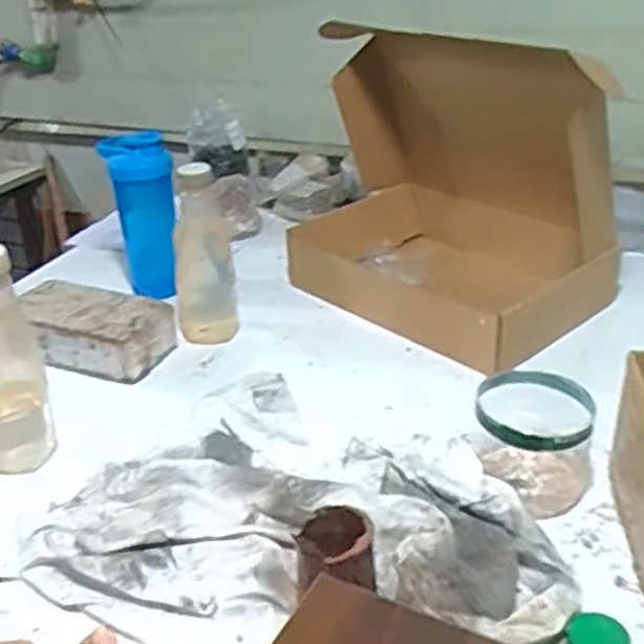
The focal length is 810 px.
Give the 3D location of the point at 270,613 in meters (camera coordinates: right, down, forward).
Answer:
(-0.040, 0.222, 0.628)

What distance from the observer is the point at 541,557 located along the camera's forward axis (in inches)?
25.68

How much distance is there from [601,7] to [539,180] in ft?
2.240

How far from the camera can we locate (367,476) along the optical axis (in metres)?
0.751

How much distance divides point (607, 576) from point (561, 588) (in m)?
0.091

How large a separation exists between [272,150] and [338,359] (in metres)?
0.698

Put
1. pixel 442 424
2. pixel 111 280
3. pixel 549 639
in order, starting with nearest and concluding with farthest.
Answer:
pixel 549 639 → pixel 442 424 → pixel 111 280

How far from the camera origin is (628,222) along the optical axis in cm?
123.8

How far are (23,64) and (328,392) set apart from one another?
1.303 meters

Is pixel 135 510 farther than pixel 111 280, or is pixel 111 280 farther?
pixel 111 280

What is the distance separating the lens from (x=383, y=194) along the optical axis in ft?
4.179

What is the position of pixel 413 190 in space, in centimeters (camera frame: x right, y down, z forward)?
(14.5, -20.8, 127.3)

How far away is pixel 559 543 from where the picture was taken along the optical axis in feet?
2.316

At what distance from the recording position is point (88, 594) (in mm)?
668

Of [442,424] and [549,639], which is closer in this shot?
[549,639]

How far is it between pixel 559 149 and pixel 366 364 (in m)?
0.337

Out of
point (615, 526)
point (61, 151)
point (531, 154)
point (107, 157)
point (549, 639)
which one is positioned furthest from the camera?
point (61, 151)

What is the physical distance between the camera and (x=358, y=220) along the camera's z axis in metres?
1.214

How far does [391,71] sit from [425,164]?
178 millimetres

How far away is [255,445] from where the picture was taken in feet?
2.656

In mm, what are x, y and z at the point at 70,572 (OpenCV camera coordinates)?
(-209, 208, 678)

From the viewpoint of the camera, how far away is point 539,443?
0.700 m

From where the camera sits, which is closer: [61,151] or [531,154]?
[531,154]
